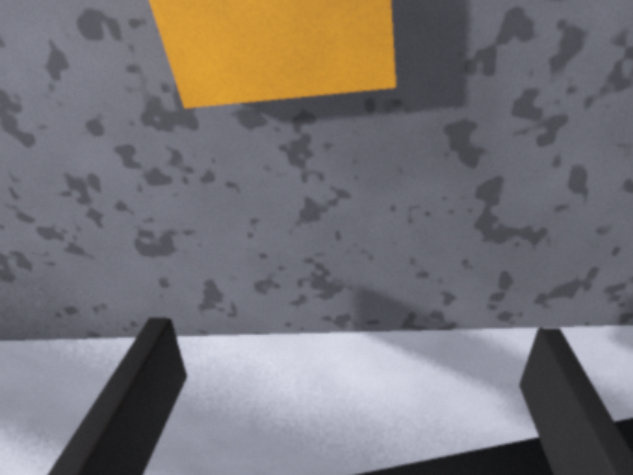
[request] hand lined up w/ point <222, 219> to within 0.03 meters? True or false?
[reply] false
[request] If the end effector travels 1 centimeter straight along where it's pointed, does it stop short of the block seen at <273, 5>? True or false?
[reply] true
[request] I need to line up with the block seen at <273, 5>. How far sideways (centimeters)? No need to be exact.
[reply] 2 centimeters to the left
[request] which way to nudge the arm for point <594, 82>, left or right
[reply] right
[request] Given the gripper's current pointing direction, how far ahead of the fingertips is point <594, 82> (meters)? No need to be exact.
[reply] approximately 0.04 meters
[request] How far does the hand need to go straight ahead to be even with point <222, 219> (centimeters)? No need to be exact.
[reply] approximately 4 centimeters
